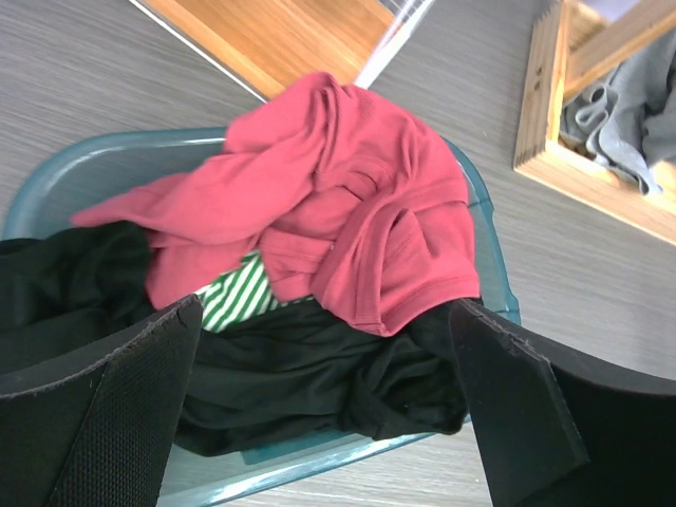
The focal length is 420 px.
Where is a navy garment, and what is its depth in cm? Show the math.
Location: (287, 374)
Endpoints: (310, 301), (321, 428)
Apparent size = sqrt((321 - 310)^2 + (428 - 301)^2) = 127 px
True size: about 9.7 cm
Distance = focal length * true size / apparent size = 420 * 9.7 / 127 = 32.1 cm
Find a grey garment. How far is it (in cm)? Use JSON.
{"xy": [623, 118], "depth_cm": 50.7}
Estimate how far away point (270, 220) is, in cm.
31.9
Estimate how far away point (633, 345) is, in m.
0.498
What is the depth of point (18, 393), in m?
0.064
